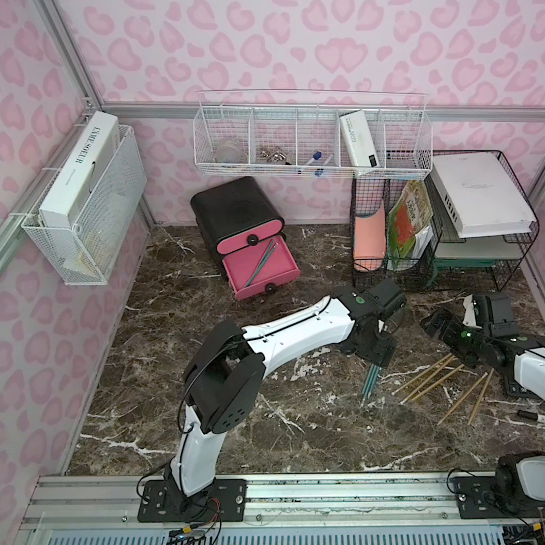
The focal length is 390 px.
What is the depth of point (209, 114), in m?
0.951
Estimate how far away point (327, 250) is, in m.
1.162
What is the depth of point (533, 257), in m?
1.199
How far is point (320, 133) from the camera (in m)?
0.989
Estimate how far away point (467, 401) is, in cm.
87.3
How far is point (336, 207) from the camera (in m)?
1.231
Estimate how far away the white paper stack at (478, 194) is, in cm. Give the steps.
Physical size: about 20.0 cm
Edge pixels: (436, 197), (520, 190)
Size in the image = sqrt((520 - 436)^2 + (197 - 190)^2) = 84 px
Depth = focal length * physical size / size in the image = 390 * 20.0 / 84 = 92.9 cm
